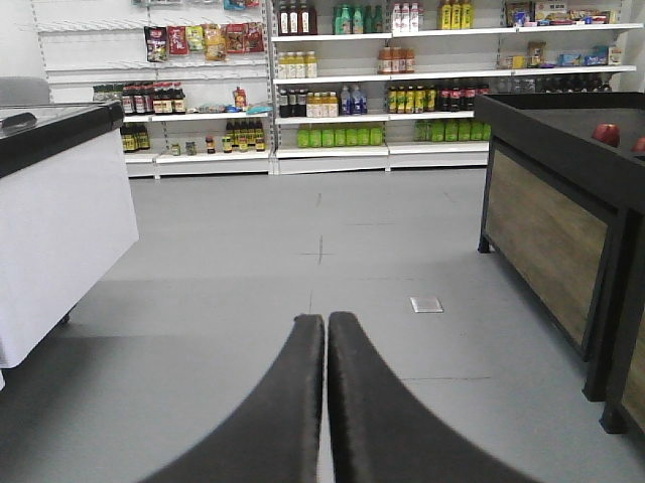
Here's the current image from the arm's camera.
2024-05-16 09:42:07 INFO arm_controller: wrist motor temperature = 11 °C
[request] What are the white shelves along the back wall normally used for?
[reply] They are used for storing and displaying goods.
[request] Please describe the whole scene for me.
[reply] This looks like a small shop with a plain grey floor and white shelves along the back wall, stocked with bottles and packets. A white unit with a dark top stands on the left, and a dark stand with wood-coloured panels is on the right. The dark gripper reaches up from the bottom of the view.
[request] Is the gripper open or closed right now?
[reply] It looks closed.
[request] Could you estimate how far the dark wood-panelled display stand @ (x=554, y=222) is from the camera in m?
[reply] 1.65
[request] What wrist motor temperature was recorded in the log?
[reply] The recorded wrist motor temperature was 11 °C.
